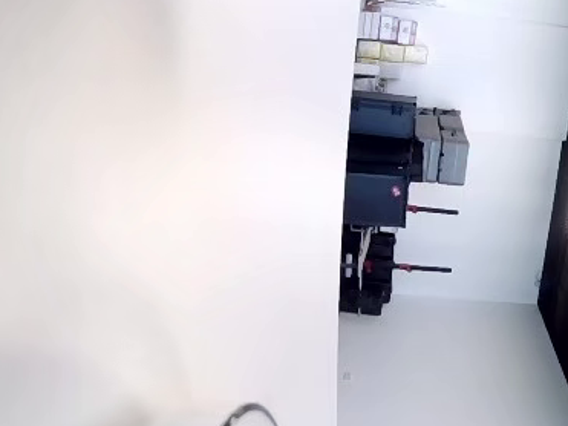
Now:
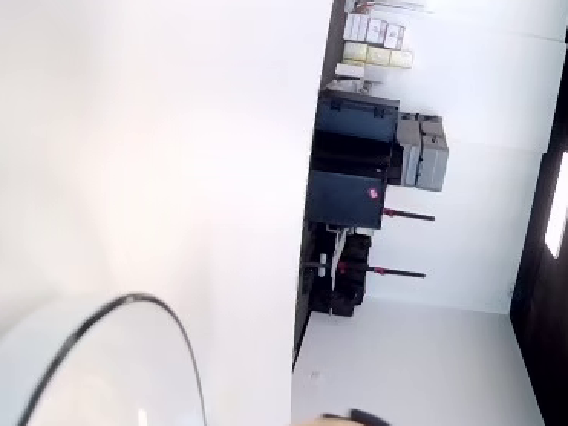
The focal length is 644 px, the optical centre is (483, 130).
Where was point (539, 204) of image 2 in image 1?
[562, 192]
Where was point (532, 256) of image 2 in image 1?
[557, 244]
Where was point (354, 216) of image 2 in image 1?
[378, 215]
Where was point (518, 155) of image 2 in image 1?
[538, 144]
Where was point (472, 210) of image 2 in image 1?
[495, 202]
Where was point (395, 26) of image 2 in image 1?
[407, 22]
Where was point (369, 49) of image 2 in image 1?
[383, 47]
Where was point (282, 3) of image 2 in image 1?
[317, 26]
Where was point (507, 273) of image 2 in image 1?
[533, 263]
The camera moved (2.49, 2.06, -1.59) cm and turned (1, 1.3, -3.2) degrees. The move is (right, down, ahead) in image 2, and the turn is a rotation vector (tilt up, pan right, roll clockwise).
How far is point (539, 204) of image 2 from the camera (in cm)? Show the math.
Match in image 1: (562, 192)
Lens distortion: small
With the camera's turn undone = (562, 192) rotated by (-1, -1.3, 3.2) degrees = (543, 207)
Shift in x = 543 - 539 = 4 px, too small to triangulate
Depth by eye: about 433.4 cm
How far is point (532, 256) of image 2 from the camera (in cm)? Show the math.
Match in image 1: (557, 244)
Lens distortion: small
With the camera's turn undone = (557, 244) rotated by (-1, -1.3, 3.2) degrees = (536, 259)
Shift in x = 536 - 532 = 4 px, too small to triangulate
Depth by eye: about 435.7 cm
